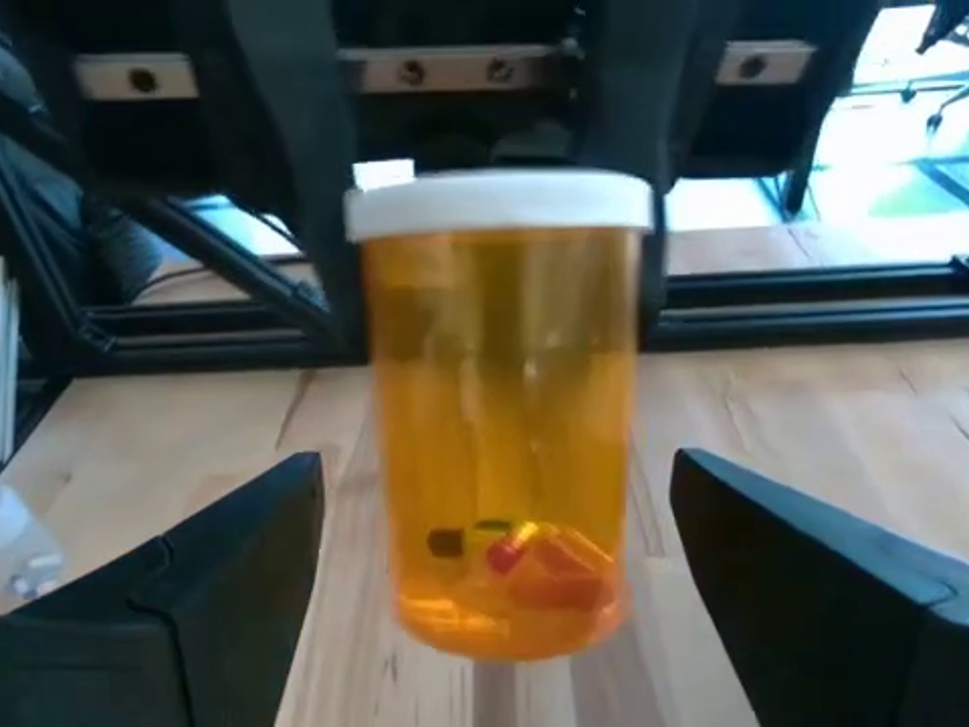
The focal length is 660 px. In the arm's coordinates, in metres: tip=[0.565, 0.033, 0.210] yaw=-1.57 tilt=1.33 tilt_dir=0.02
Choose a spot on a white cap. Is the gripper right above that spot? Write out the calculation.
White cap: pixel (497, 198)
Spot straight below the gripper: (507, 474)
Error right in the picture ~ 0.000 m
Error up in the picture ~ 0.001 m
Picture right, in the arm's axes = (cos(yaw), sin(yaw)) = (cos(-1.57), sin(-1.57)) = (0.001, -1.000)
Picture up, in the arm's axes = (-sin(yaw), cos(yaw)) = (1.000, 0.001)
Move = error right * picture right + error up * picture up = 0.000 * (0.001, -1.000) + 0.001 * (1.000, 0.001) = (0.001, 0.000) m
Target = tip + move = (0.565, 0.033) + (0.001, 0.000) = (0.566, 0.033) m
Distance to move = sqrt(0.001**2 + 0.000**2) = 0.001 m
Lined up (within 0.02 m)? 0.001 < 0.02, so yes
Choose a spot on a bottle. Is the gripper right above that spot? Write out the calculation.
Bottle: pixel (3, 536)
Spot straight below the gripper: (507, 474)
Error right in the picture ~ -0.247 m
Error up in the picture ~ 0.139 m (as if seen from straight overhead; perspective puts the point's pixel below the landing spot)
Picture right, in the arm's axes = (cos(yaw), sin(yaw)) = (cos(-1.57), sin(-1.57)) = (0.001, -1.000)
Picture up, in the arm's axes = (-sin(yaw), cos(yaw)) = (1.000, 0.001)
Move = error right * picture right + error up * picture up = -0.247 * (0.001, -1.000) + 0.139 * (1.000, 0.001) = (0.139, 0.247) m
Target = tip + move = (0.565, 0.033) + (0.139, 0.247) = (0.704, 0.280) m
Distance to move = sqrt(0.139**2 + 0.247**2) = 0.283 m
Lined up (within 0.02 m)? 0.283 >= 0.02, so no
